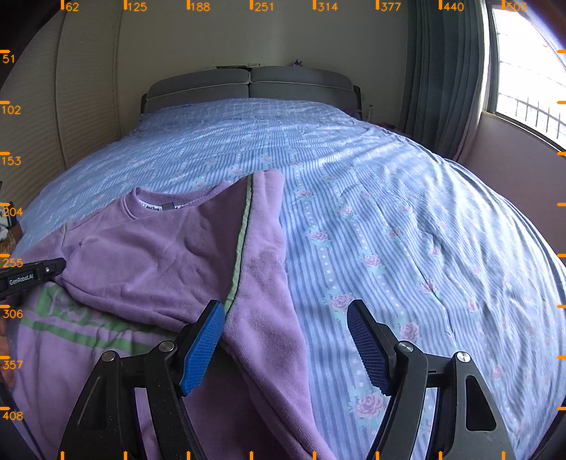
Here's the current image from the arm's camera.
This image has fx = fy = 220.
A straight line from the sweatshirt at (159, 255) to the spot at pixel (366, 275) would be eight inches long.
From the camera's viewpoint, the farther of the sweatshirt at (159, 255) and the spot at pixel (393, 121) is the spot at pixel (393, 121).
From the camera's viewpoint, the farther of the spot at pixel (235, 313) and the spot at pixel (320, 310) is the spot at pixel (320, 310).
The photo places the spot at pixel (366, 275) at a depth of eight inches.
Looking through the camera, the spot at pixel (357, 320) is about four inches away.
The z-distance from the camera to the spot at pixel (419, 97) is fifty-four inches.
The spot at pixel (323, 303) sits seven inches from the camera.
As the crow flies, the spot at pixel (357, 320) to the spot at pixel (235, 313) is three inches.
